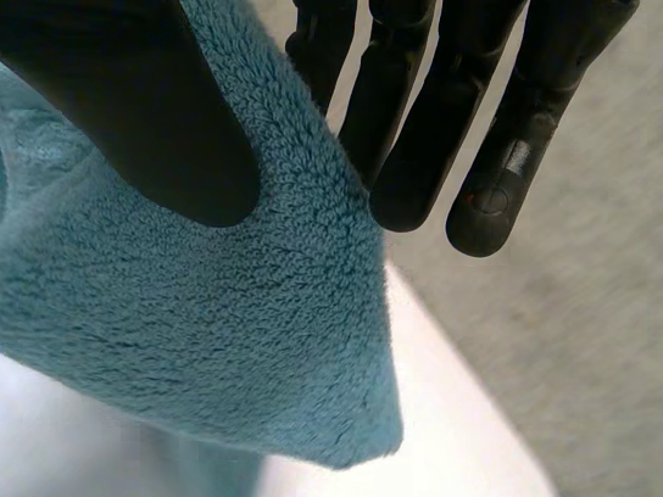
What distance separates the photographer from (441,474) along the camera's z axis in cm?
51.6

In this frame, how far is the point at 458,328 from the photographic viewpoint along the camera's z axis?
2.334 feet

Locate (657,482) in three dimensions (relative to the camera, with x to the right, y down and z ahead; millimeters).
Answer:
(419, 302, 616)

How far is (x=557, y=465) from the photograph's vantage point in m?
0.676

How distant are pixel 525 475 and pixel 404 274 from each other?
319mm

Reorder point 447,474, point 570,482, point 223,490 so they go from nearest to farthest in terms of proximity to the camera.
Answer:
point 223,490 → point 447,474 → point 570,482

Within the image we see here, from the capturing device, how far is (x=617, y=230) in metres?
0.588

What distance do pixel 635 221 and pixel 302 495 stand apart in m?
0.493

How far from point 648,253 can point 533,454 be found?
0.324 m

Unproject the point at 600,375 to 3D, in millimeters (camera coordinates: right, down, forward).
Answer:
(352, 167, 627)

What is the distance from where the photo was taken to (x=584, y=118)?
1.916 ft

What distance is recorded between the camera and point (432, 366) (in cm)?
64.4

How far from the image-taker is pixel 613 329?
610mm

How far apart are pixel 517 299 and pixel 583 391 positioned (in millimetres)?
148

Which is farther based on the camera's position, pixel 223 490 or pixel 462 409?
pixel 462 409

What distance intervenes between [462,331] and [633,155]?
1.054 ft

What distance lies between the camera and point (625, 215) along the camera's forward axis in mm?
580

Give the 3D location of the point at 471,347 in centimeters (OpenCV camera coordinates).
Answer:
(20.5, 14.6, 70.8)

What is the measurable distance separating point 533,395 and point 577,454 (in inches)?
3.80

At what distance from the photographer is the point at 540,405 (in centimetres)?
67.2

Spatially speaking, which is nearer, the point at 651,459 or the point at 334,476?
the point at 334,476

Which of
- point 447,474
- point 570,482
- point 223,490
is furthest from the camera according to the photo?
point 570,482
